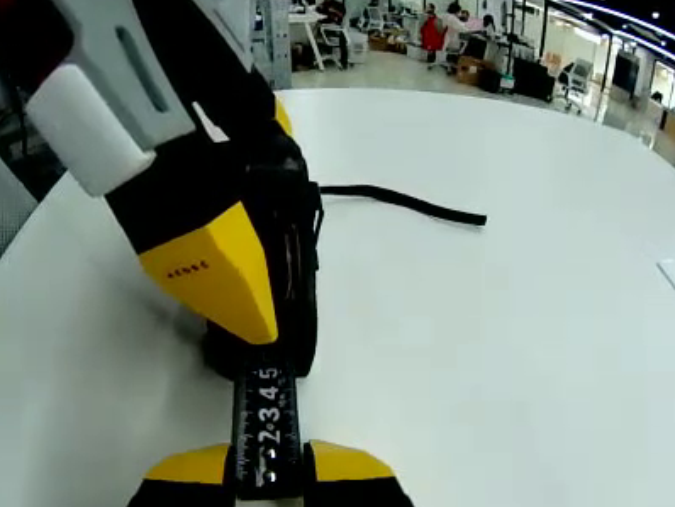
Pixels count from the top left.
Operator: What distance is the black tape blade seen at (268, 424) from the camera at? Answer in centimetres. Reply in plain English.
Robot: I'd estimate 11.4 centimeters.
Operator: Find the distance between the point at (446, 250) and the camera. Answer in centimetres. Reply in plain English.
Robot: Its depth is about 22.6 centimeters.
Operator: The point at (100, 233) or the point at (419, 151): which one is nearer the camera? Reply in plain English.
Robot: The point at (100, 233) is nearer the lens.
Operator: Work out how far the point at (423, 139) is from the camera's viewpoint. Answer in centimetres. Reply in plain English.
Robot: The depth is 37.0 centimeters.
Operator: Find the depth of the point at (387, 394). Answer in centimetres. Reply in plain English.
Robot: Around 14.6 centimeters.
Operator: Report the depth value at the point at (521, 99). Answer in centimetres. Reply in plain English.
Robot: Looks like 381.3 centimeters.
